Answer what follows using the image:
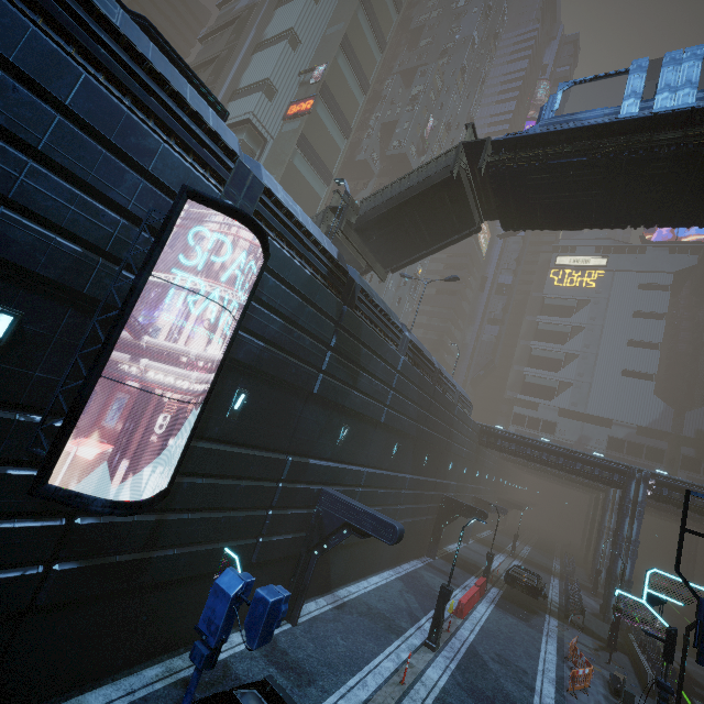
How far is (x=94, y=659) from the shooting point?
27.1 feet

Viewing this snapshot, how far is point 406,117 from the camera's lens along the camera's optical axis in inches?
1850

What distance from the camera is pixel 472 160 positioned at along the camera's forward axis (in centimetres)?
1659

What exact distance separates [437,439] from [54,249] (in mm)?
23719

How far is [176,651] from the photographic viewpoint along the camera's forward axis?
10.1m

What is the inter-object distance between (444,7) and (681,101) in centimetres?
6038

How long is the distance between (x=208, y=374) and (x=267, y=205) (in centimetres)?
522

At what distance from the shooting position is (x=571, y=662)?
18312mm

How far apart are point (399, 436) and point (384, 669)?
1028 cm

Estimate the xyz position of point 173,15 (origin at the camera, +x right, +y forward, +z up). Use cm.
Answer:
(-3758, 7400, 7065)

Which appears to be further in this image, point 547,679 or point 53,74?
point 547,679

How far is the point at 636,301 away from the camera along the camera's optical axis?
68000mm

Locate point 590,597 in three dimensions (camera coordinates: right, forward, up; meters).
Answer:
(22.45, 33.19, -23.18)

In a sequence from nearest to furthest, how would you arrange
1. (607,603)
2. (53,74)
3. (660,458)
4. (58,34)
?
(53,74) < (58,34) < (607,603) < (660,458)

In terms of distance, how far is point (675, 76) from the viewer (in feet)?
41.4

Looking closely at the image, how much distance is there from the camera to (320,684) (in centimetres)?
1082

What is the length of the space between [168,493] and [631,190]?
19.5 metres

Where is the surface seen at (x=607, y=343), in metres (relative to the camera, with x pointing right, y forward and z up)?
(49.36, 67.94, 1.59)

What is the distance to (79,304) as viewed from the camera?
686 centimetres

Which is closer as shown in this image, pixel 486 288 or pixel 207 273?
pixel 207 273

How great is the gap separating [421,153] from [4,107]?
1974 inches

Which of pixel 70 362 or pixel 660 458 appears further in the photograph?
pixel 660 458

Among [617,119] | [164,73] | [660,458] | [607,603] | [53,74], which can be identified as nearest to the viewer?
[53,74]
